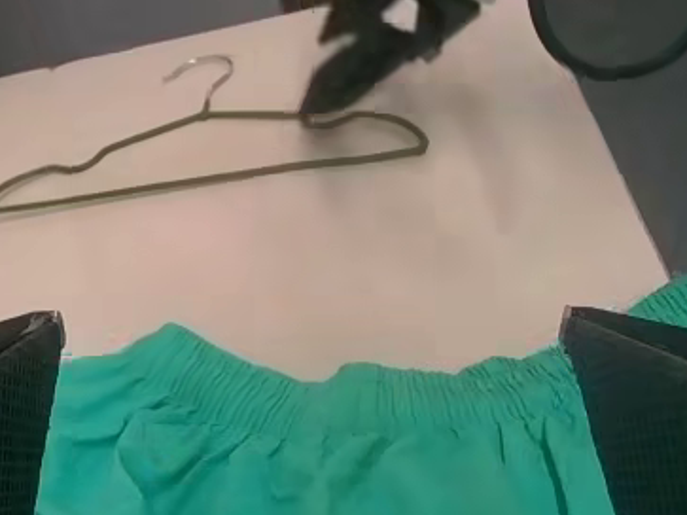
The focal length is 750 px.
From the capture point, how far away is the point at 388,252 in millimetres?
353

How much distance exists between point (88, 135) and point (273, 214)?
7.49 inches

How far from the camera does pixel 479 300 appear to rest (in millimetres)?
322

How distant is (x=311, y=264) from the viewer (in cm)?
35.6

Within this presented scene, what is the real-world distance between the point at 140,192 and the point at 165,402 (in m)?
0.19

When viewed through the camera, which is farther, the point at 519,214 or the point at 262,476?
the point at 519,214

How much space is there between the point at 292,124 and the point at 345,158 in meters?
0.06

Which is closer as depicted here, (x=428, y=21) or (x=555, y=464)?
(x=555, y=464)

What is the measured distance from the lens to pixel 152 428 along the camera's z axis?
0.878ft

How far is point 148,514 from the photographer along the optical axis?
0.787ft

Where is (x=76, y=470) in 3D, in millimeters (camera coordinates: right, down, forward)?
(-96, 77, 258)

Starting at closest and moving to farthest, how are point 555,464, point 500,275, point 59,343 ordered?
point 59,343
point 555,464
point 500,275

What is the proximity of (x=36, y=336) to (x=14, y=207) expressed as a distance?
1.308 feet

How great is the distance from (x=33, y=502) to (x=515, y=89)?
0.40 metres

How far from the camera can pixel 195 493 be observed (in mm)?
253

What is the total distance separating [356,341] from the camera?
1.027ft

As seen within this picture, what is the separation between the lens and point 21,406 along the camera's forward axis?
0.272 ft

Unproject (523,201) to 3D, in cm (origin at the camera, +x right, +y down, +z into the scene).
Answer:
(8.4, -2.6, 36.5)

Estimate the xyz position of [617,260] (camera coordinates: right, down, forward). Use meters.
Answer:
(0.114, 0.001, 0.326)

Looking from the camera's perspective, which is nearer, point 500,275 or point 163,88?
point 500,275

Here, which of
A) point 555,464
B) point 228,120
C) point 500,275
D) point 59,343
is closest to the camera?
point 59,343

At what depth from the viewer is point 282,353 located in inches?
12.31

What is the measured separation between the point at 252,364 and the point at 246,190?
155mm
